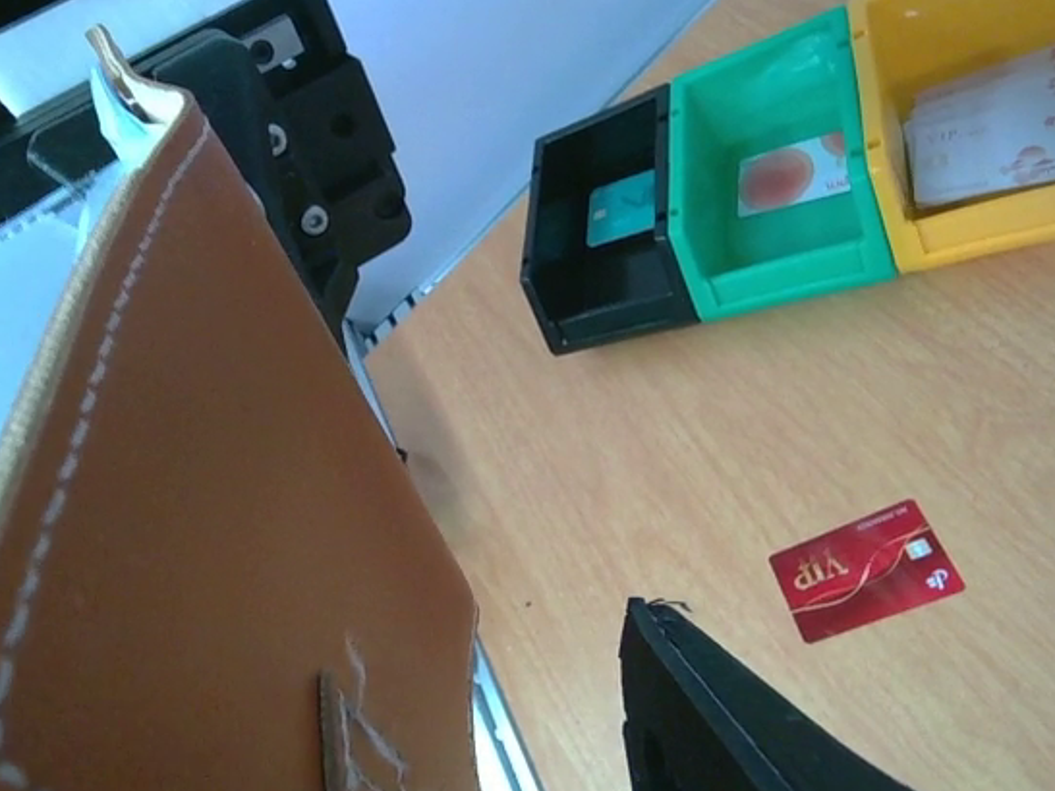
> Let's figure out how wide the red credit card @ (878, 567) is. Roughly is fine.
5 cm
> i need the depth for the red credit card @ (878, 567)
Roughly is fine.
41 cm
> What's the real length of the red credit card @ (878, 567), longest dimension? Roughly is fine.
8 cm
